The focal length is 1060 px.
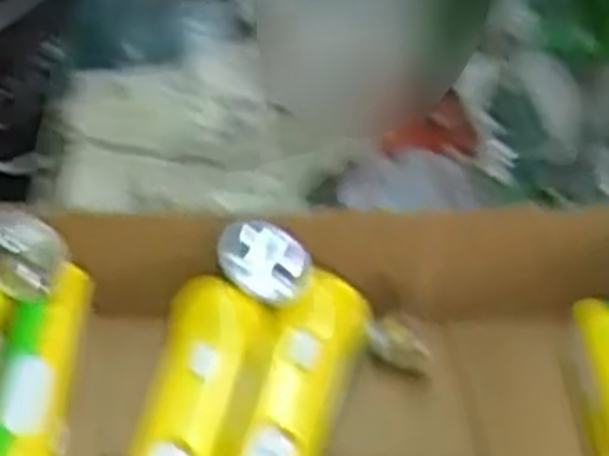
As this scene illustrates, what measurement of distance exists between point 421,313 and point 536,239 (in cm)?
7.9

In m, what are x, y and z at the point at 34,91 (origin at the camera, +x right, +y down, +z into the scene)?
(-0.295, -0.150, 1.138)

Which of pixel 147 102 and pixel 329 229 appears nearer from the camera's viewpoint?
pixel 329 229

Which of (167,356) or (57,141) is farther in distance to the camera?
(57,141)

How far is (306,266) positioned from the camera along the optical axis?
59.6 centimetres

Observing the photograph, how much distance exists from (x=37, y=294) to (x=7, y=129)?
62.9cm

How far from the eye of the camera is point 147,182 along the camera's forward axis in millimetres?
778

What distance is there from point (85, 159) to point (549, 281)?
340mm

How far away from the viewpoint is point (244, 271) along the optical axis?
23.95 inches

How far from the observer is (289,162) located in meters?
0.766

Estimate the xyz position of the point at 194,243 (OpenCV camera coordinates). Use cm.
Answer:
(-6.2, 0.8, 59.2)

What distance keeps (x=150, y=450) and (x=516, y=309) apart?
0.811 feet

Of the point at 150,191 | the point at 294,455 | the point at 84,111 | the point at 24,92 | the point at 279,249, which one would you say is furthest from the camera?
the point at 24,92

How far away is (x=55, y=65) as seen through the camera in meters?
1.127

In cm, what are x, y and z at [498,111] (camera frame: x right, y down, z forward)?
(15.6, -9.6, 89.1)

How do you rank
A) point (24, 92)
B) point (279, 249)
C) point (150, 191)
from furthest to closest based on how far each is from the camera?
1. point (24, 92)
2. point (150, 191)
3. point (279, 249)

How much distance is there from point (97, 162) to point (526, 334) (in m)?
0.328

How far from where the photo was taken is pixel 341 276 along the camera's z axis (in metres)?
0.611

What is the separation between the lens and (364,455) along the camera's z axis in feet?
1.956

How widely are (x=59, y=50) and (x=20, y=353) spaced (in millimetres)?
644

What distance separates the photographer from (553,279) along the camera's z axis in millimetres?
643

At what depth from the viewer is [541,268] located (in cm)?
63.8

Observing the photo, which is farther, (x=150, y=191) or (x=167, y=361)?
(x=150, y=191)
